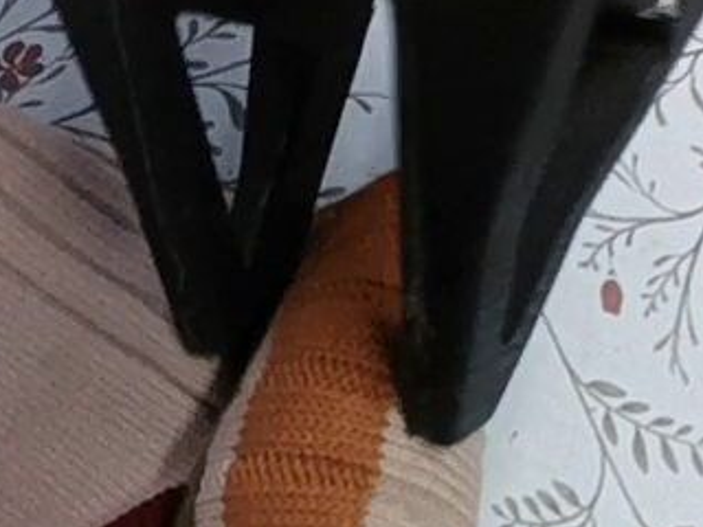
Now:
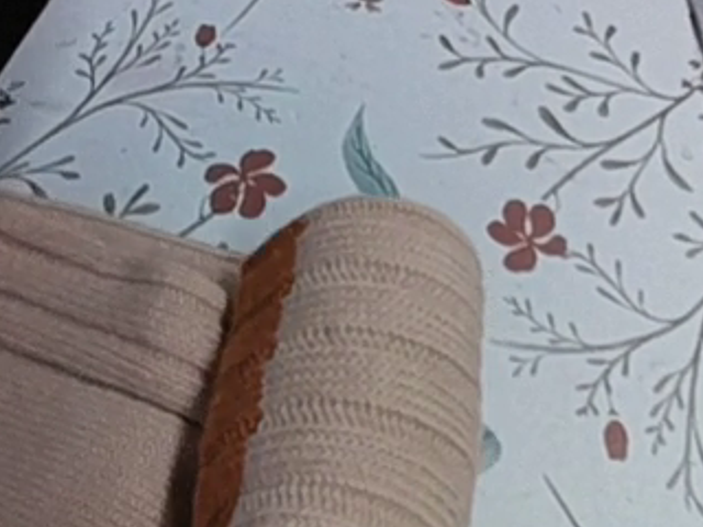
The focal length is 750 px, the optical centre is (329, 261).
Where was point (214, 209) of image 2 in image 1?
hidden
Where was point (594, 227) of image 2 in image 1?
hidden
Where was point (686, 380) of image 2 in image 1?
[684, 264]
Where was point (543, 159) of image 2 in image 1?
hidden
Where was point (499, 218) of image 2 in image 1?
hidden
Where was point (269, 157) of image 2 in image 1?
hidden
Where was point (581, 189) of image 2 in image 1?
hidden
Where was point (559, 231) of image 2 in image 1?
hidden
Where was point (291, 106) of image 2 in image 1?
out of view
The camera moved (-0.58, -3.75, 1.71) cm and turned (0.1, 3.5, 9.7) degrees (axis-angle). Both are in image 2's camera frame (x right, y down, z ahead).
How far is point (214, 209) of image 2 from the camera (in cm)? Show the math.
Match in image 1: hidden, so can't triangulate
Depth by eye ~ 15.9 cm
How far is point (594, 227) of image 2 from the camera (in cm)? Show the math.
Match in image 1: hidden, so can't triangulate
Depth by eye ~ 16.5 cm
